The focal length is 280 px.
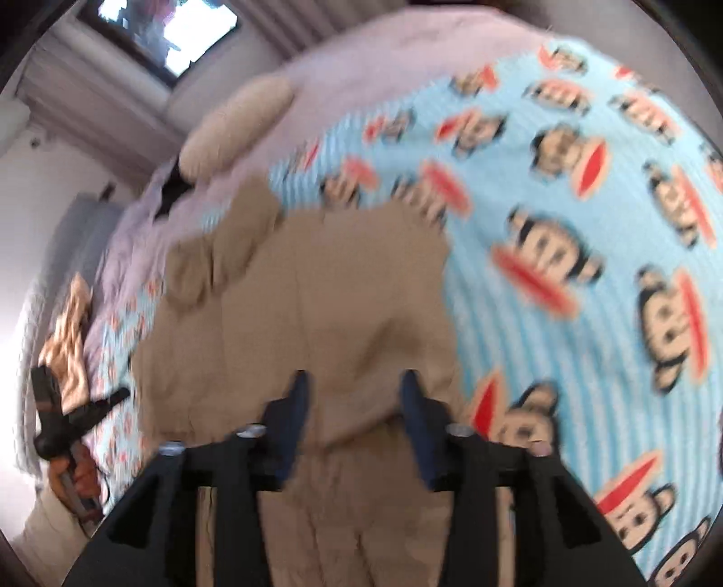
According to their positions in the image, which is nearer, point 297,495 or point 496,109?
point 297,495

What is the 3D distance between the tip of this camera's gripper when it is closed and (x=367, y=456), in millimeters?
71

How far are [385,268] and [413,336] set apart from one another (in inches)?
2.28

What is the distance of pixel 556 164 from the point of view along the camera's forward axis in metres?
0.169

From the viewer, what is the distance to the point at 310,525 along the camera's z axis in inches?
6.13

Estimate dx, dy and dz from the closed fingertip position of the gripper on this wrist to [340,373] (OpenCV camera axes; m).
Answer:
(-0.011, 0.012, 0.066)

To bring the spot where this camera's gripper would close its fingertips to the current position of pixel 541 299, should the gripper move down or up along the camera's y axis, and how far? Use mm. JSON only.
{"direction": "up", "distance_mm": 41}

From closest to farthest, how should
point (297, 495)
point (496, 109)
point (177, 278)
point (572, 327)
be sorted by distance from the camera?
point (572, 327), point (297, 495), point (496, 109), point (177, 278)

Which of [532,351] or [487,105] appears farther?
[487,105]

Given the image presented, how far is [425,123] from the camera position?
273 millimetres

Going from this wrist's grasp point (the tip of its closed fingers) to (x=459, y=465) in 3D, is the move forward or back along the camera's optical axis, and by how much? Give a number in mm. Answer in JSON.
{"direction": "back", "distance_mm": 64}

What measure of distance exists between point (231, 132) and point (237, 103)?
9.3 centimetres

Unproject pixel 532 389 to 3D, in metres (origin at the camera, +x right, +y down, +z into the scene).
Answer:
(0.114, 0.053, 0.143)

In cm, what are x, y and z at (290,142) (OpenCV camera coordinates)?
(-11.5, -29.9, 43.2)

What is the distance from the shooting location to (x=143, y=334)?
0.509m

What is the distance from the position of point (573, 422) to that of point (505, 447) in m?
0.105

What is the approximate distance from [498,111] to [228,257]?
0.359m

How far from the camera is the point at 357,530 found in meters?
0.141

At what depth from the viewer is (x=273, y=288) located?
0.257m

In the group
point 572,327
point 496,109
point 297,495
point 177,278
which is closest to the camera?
point 572,327

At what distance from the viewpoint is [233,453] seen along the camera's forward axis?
6.5 cm

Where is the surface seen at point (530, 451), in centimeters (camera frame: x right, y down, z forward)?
(5.5, 4.6, 6.5)

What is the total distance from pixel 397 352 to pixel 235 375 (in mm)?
160

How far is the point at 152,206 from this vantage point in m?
1.003

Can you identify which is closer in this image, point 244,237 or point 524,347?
point 524,347

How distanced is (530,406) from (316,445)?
149 millimetres

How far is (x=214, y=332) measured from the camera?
27.5cm
